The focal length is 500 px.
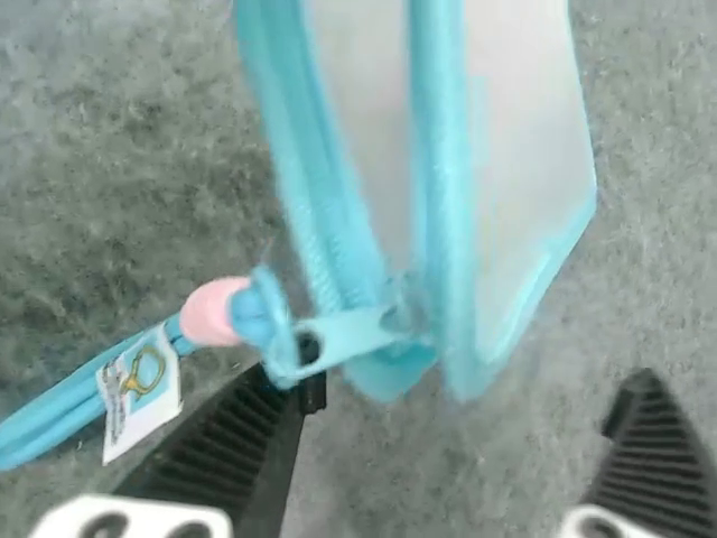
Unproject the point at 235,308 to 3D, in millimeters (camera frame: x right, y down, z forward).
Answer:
(-26, 8, 98)

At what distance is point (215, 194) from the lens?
190mm

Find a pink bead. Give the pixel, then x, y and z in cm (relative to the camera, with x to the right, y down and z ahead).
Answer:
(214, 313), at (-3.0, 0.9, 10.0)

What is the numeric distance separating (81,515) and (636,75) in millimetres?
322

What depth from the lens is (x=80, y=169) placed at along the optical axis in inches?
6.84

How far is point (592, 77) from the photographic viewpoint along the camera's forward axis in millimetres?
271

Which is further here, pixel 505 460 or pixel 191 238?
pixel 505 460

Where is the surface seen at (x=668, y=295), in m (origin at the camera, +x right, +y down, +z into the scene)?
(0.169, 0.015, 0.286)

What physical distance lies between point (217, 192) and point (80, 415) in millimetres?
87

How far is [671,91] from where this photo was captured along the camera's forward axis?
0.297m

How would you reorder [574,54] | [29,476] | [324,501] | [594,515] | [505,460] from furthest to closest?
[574,54]
[505,460]
[324,501]
[29,476]
[594,515]

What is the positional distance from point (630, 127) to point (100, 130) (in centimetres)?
26.2

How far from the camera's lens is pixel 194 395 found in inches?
7.22

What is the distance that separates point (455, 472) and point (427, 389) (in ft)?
0.128

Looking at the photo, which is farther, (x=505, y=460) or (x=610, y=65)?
(x=610, y=65)

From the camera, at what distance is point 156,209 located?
0.182m

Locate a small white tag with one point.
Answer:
(140, 387)

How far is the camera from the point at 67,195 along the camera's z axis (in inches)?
6.77

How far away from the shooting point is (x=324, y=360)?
0.332 feet
